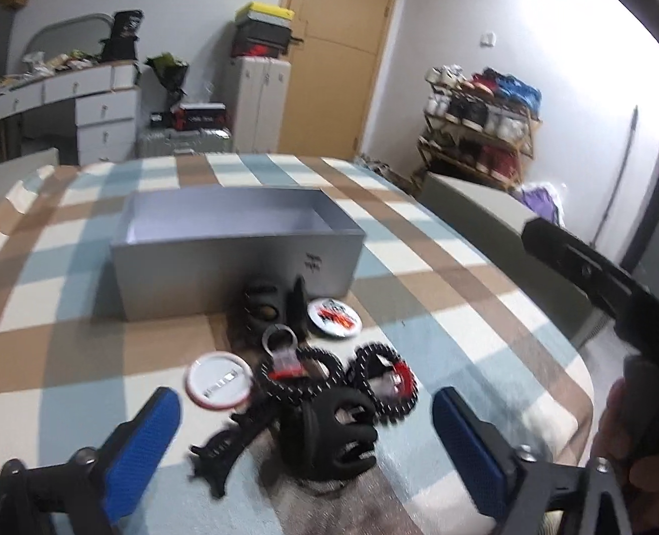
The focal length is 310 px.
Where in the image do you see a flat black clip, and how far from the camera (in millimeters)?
[225,448], 126 millimeters

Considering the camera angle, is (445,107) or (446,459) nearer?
(446,459)

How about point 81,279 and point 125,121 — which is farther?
point 125,121

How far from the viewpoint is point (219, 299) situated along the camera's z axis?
0.21 m

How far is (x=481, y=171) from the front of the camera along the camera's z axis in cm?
137.4

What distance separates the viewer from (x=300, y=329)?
0.662 ft

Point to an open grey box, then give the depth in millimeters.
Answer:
(234,259), 196 millimeters

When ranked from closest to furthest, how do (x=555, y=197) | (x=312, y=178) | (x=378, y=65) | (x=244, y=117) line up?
(x=312, y=178)
(x=555, y=197)
(x=244, y=117)
(x=378, y=65)

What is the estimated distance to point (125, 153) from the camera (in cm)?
131.5

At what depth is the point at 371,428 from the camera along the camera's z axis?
0.13 metres

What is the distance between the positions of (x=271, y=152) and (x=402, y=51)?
143.7 cm

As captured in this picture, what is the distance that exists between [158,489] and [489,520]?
187mm

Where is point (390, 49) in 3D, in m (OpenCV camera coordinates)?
(0.536, -1.820, 2.046)

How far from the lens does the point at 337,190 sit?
50.5cm

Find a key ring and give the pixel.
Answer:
(280, 336)

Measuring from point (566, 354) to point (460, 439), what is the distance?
31.4 cm

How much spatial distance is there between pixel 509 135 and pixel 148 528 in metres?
1.64

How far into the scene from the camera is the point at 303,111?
7.014 ft

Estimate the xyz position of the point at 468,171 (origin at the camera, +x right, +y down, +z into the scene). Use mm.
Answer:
(736, -524, 1458)

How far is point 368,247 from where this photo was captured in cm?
35.4

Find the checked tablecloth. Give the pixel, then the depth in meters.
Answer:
[54,313], 0.167 meters
